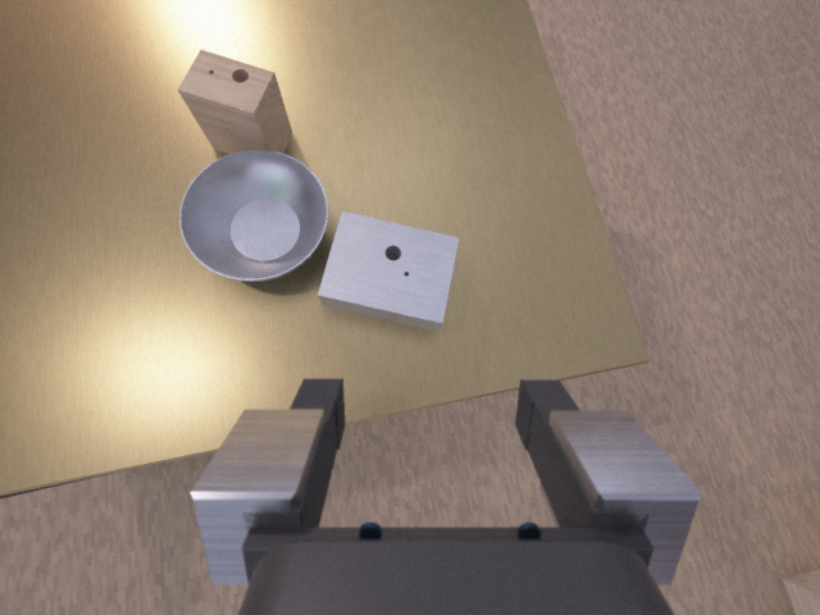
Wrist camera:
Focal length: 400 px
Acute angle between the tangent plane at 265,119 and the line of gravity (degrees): 0 degrees
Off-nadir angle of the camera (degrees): 15 degrees
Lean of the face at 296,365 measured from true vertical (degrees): 90 degrees
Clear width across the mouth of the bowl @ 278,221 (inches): 5 inches
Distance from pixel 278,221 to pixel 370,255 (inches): 4 inches
